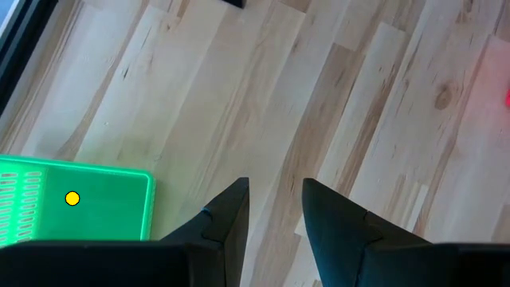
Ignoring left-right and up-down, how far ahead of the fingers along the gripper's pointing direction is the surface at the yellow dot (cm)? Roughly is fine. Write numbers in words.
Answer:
Sixteen centimetres
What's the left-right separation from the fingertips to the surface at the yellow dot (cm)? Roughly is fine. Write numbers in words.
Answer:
Left by twenty-two centimetres
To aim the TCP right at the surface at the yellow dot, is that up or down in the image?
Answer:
Down
